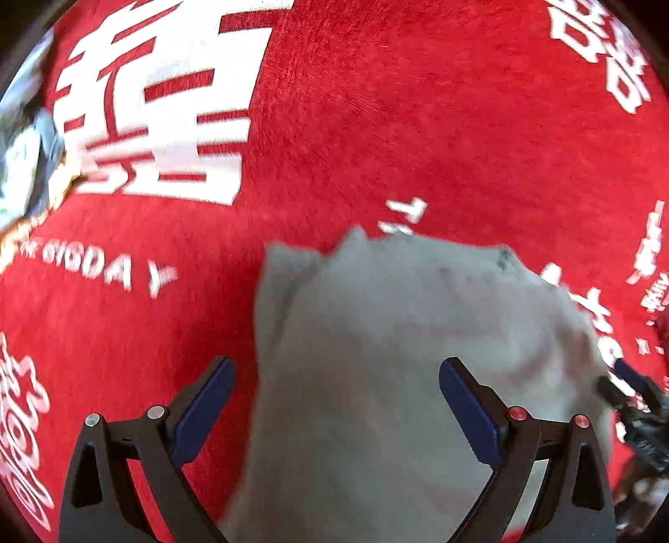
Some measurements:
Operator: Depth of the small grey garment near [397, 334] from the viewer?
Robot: 20.3 cm.
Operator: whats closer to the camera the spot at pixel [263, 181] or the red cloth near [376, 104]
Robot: The red cloth near [376, 104].
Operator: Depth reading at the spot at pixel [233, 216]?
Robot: 25.0 cm.
